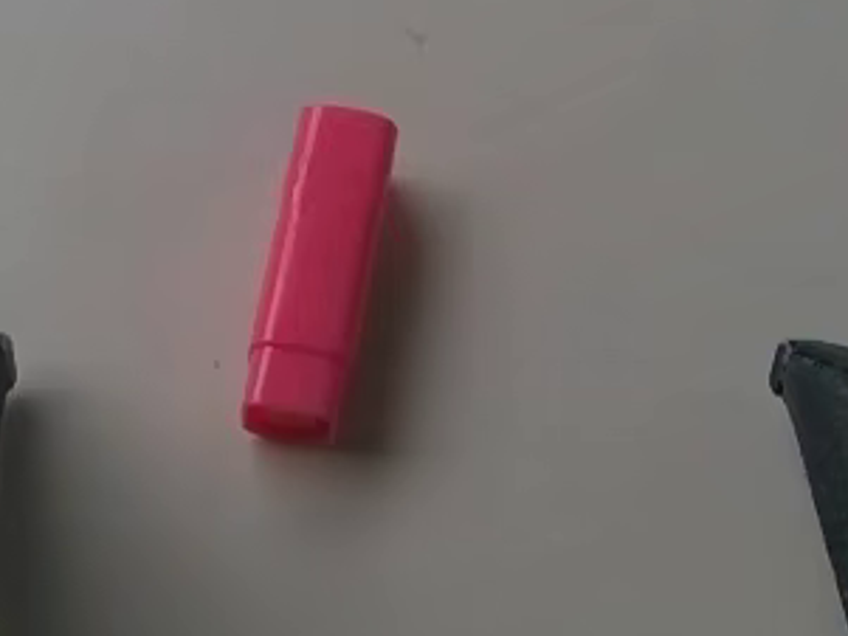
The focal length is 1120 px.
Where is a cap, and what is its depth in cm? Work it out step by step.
Location: (316, 271)
Edge pixels: (285, 443), (352, 106)
Span in the image = √((352 - 285)² + (443 - 106)²) = 344 px
True span ≈ 3.2 cm
Depth = focal length · true span / span in the image = 1120 · 3.2 / 344 = 10.4 cm
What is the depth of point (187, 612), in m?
0.096
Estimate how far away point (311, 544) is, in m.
0.099
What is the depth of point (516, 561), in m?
0.099
